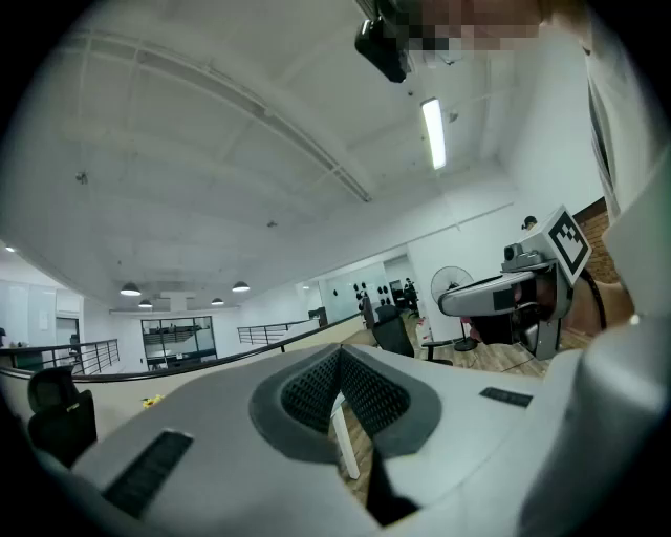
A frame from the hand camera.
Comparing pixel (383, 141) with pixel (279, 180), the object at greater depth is pixel (279, 180).
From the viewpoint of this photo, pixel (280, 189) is 2.83 meters away.
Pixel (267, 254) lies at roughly 5.45 meters from the camera.
